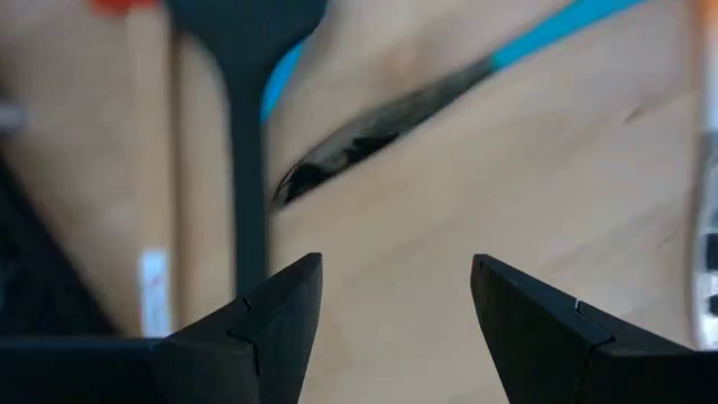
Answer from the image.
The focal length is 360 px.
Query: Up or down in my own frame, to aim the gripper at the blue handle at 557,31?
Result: up
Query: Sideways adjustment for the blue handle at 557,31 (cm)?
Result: 9 to the right
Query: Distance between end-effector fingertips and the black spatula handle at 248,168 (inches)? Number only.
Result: 5
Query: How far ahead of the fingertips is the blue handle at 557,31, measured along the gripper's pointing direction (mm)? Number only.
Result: 105
